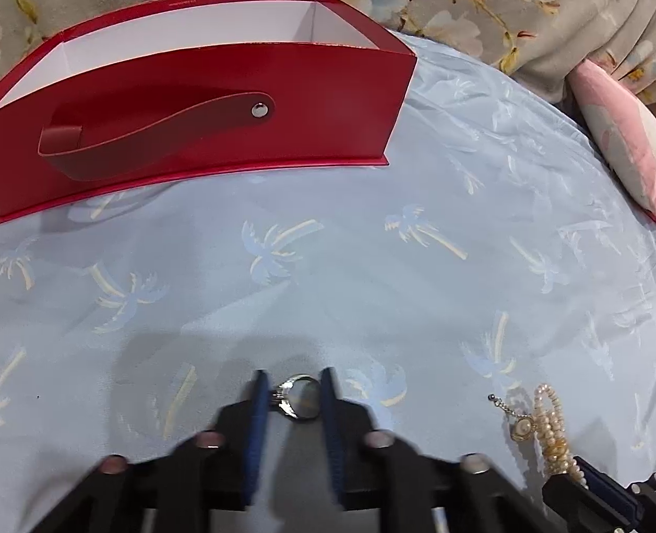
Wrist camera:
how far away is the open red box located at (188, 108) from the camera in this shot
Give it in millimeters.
~148 millimeters.
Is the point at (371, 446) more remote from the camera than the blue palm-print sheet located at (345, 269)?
Nope.
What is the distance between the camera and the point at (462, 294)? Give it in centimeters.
~16.9 centimeters.
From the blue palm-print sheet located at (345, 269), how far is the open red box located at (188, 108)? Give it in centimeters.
~12.3 centimeters.
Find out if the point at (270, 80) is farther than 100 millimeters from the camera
Yep.
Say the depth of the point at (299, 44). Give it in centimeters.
~14.5 centimeters.
